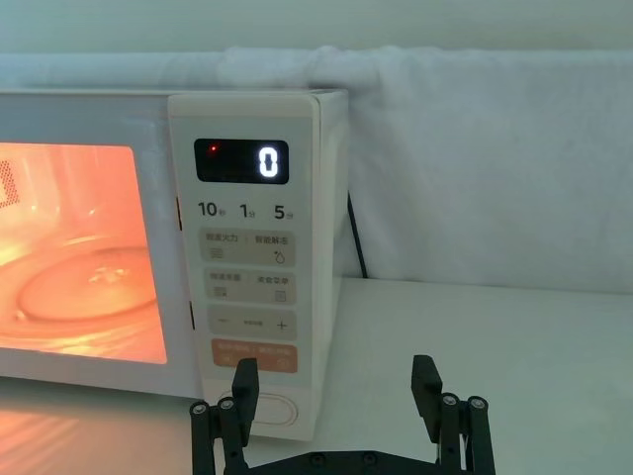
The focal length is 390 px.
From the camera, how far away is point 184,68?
1.554ft

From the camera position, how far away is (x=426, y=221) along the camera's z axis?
1.681ft

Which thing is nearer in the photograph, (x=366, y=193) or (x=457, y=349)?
(x=457, y=349)

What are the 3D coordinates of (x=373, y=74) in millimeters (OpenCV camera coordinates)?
(66, -191, 449)

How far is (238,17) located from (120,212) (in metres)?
0.32

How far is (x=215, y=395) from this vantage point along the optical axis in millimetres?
277

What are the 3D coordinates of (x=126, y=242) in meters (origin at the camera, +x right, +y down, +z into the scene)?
(-0.258, 0.004, 0.526)

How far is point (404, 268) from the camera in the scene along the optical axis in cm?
54.5

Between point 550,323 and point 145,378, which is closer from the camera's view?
point 145,378

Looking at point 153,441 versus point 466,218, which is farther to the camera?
point 466,218

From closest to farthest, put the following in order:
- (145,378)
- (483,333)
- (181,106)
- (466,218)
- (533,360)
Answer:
1. (181,106)
2. (145,378)
3. (533,360)
4. (483,333)
5. (466,218)

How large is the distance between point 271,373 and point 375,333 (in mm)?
195

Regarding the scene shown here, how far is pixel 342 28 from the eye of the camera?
1.713ft

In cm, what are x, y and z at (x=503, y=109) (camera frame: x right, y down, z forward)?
(21.7, -15.1, 44.7)

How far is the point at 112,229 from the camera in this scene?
54.1 centimetres

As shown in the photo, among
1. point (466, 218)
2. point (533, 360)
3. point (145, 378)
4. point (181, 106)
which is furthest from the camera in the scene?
point (466, 218)

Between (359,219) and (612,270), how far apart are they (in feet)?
1.11

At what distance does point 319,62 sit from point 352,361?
33.6 cm

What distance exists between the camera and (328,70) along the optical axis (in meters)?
0.45

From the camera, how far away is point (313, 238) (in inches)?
8.84

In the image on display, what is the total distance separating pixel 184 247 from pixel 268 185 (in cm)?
6.8

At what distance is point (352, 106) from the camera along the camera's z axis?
0.47 meters

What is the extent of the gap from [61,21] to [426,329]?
2.171 ft
